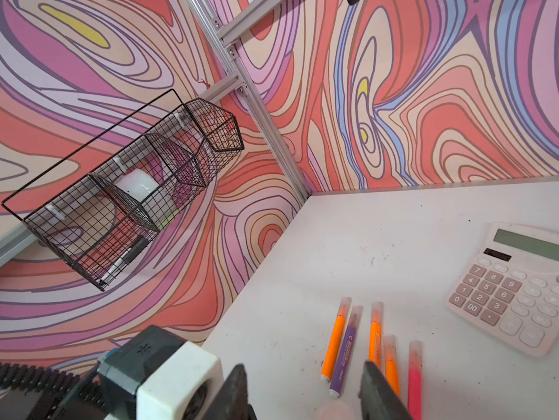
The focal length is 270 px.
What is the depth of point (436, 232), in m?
0.505
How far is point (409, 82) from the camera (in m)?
0.533
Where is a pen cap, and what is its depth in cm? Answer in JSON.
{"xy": [378, 304], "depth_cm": 45.2}
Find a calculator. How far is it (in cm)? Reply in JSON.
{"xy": [519, 289], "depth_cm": 34.7}
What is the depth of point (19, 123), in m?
0.452
